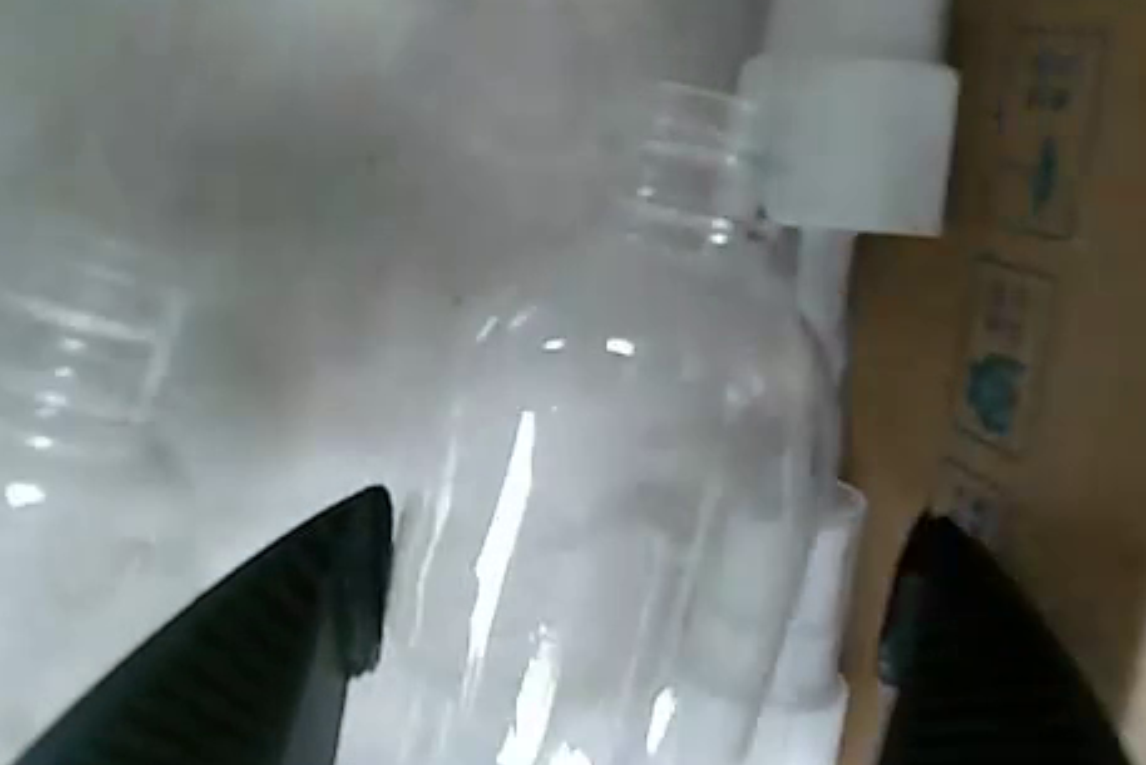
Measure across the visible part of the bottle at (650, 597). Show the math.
True size ≈ 5.3 cm
Edge pixels: (423, 528), (780, 637)
Size in pixels = √((780 - 423)² + (637 - 528)²) = 373 px
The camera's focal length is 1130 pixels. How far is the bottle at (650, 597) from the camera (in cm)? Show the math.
Distance = focal length · true size / size in pixels = 1130 · 5.3 / 373 = 16.1 cm
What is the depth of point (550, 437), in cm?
15.3
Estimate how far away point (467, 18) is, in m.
0.135
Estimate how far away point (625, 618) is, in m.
0.160
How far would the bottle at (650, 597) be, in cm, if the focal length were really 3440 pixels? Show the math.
Distance = focal length · true size / size in pixels = 3440 · 5.3 / 373 = 48.9 cm
